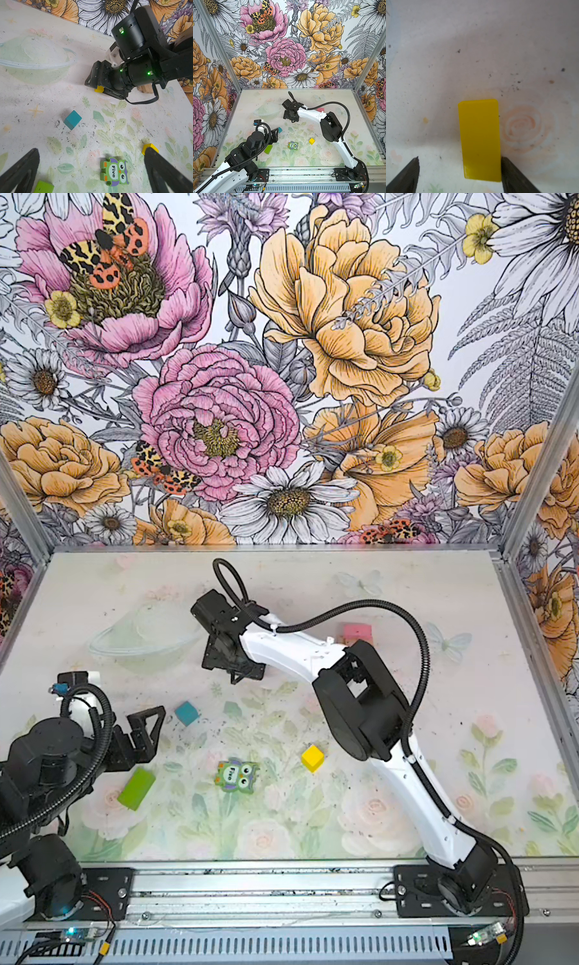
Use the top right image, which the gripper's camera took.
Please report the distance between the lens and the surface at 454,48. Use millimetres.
around 93 millimetres
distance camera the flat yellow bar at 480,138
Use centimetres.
around 8.4 centimetres
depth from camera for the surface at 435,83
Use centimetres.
around 9.6 centimetres
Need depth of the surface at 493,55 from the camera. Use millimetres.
around 93 millimetres
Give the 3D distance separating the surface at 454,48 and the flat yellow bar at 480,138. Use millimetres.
around 74 millimetres
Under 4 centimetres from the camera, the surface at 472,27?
nope
